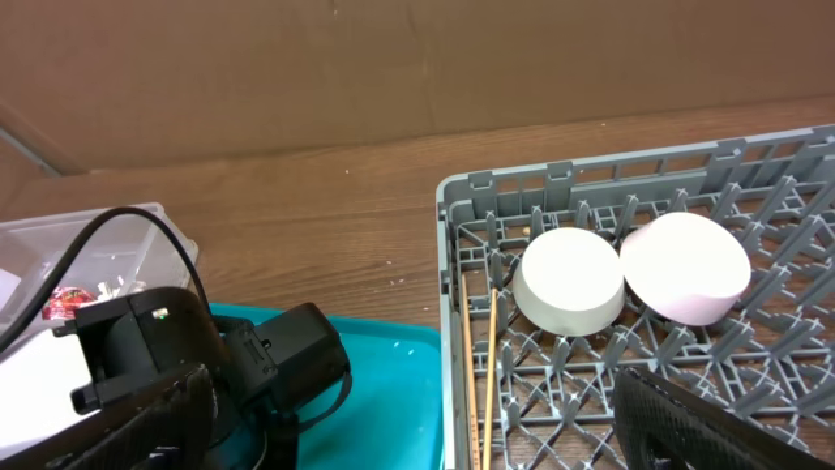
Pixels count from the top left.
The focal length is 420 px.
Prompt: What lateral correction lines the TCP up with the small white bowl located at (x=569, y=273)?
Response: Around 15.5 cm to the right.

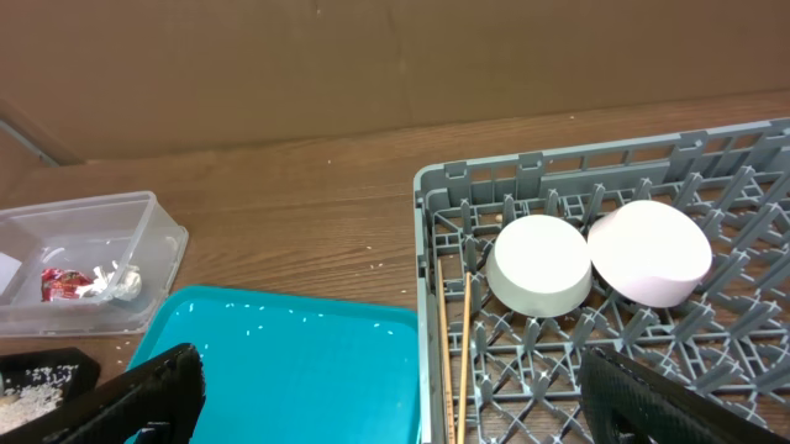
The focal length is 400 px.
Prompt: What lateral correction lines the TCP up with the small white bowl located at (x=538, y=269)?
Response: Around 15.4 cm to the right.

